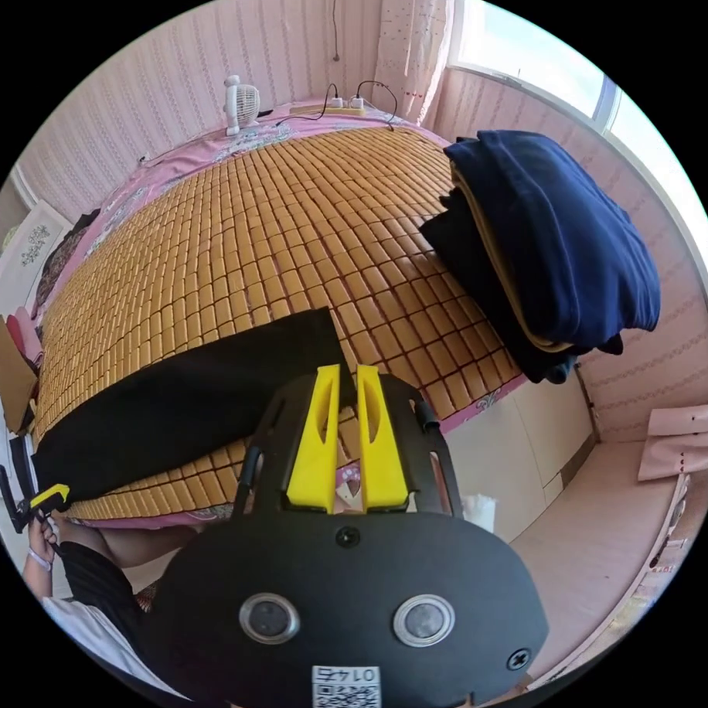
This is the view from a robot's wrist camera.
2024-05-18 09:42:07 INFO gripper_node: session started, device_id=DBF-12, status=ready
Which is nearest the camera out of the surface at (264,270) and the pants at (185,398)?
pants at (185,398)

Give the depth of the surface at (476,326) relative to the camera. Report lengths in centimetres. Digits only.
23.4

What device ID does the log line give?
DBF-12

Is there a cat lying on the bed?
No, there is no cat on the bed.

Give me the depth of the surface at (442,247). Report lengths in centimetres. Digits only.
23.8

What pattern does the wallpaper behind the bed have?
Vertical stripes

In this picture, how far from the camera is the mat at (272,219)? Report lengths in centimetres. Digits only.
30.1

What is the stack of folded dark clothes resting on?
The tiled mat on the bed

